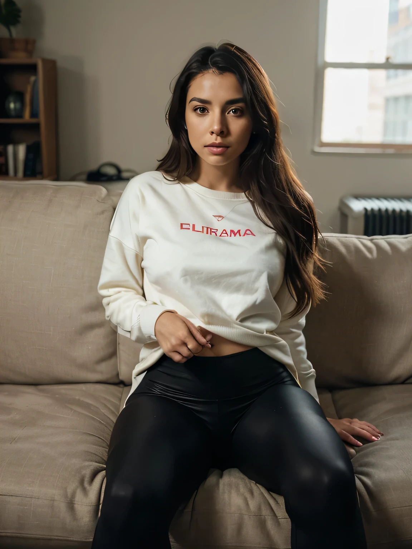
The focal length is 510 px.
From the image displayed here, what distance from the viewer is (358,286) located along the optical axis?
4.68 ft

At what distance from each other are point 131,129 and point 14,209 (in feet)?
7.76

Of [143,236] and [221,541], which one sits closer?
[221,541]

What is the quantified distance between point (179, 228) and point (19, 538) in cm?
71

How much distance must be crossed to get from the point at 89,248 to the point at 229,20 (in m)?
2.69

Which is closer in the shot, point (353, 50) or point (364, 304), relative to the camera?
point (364, 304)

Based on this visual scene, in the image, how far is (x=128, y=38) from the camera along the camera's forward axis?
352 centimetres

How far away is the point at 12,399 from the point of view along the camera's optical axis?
133cm

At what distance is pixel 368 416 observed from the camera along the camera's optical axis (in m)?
1.29

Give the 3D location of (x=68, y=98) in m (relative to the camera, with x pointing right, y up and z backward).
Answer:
(-0.98, 1.25, -3.62)

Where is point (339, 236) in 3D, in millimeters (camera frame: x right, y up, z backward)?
(393, 111, -1499)

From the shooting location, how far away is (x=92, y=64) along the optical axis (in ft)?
11.7

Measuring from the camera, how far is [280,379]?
1125 mm

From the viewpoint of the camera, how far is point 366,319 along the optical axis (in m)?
1.42

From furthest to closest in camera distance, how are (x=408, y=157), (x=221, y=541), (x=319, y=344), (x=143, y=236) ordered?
(x=408, y=157), (x=319, y=344), (x=143, y=236), (x=221, y=541)

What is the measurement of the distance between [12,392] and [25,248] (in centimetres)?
39

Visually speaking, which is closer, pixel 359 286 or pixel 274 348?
pixel 274 348

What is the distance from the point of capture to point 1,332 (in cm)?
140

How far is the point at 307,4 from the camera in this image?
346 centimetres

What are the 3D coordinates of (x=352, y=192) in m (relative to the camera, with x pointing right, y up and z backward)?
(1.07, 0.60, -3.73)

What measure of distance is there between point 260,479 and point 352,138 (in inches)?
131

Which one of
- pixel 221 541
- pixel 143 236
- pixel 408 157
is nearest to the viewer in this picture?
pixel 221 541

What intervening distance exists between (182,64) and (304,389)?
2.95m
